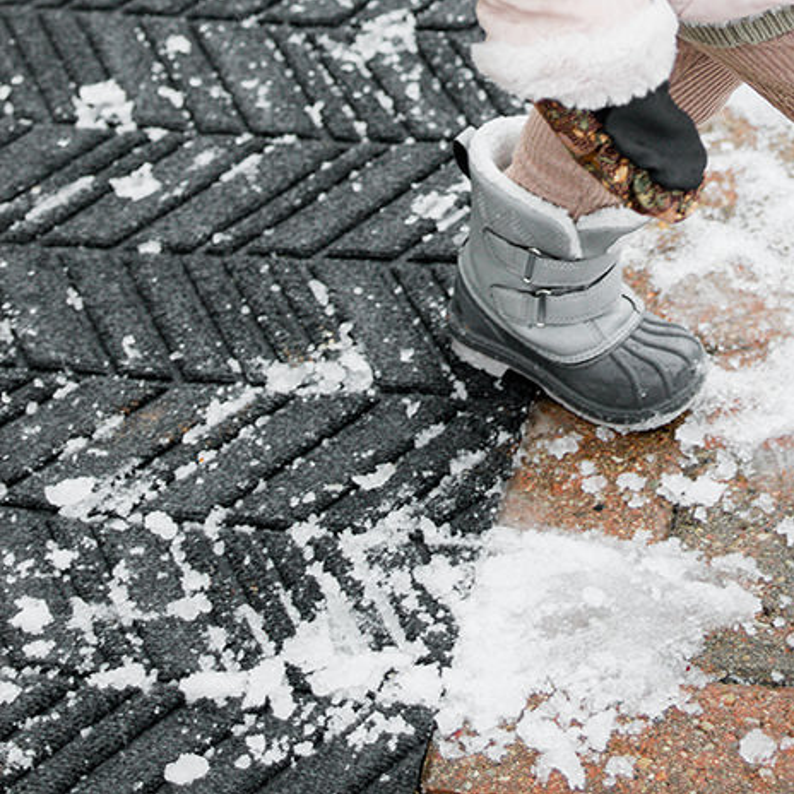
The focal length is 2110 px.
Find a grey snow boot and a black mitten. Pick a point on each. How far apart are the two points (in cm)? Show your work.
Grey snow boot: at (562, 300), depth ≈ 139.3 cm
Black mitten: at (657, 139), depth ≈ 109.9 cm
Difference in the image plane ≈ 9.8 cm
Depth difference = 139.3 - 109.9 = 29.4 cm
Total distance = √(difference in the image plane² + depth difference²) = √(9.8² + 29.4²) = 31.0 cm
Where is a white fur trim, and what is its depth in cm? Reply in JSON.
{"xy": [589, 62], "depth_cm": 105.2}
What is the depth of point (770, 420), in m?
1.43
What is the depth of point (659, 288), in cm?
154.3
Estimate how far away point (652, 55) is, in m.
1.06
